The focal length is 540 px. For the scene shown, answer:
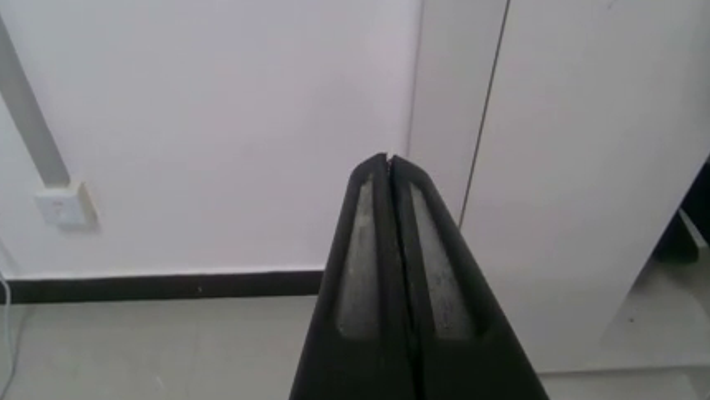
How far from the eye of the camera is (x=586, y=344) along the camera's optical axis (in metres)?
0.882

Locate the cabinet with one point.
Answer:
(611, 141)

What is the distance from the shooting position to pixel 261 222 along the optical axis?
1036 mm

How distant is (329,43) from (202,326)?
0.643m

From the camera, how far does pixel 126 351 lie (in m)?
1.063

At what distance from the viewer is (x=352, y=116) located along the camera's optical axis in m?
0.898

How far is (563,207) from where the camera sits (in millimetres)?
648

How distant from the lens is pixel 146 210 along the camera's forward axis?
991mm

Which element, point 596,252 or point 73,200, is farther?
point 73,200

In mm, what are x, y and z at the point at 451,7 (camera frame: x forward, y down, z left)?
(623, -222, -110)

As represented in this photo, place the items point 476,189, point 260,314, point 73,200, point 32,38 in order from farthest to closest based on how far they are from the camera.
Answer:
1. point 260,314
2. point 73,200
3. point 32,38
4. point 476,189

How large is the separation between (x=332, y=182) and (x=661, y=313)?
26.09 inches

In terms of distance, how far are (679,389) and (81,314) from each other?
122.0cm

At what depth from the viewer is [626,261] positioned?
0.734 metres

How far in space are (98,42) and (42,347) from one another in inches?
25.48

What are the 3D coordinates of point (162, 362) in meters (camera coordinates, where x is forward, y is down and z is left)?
(1.051, 0.321, 0.381)

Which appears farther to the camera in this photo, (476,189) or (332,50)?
(332,50)

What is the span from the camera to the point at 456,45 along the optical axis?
609 millimetres
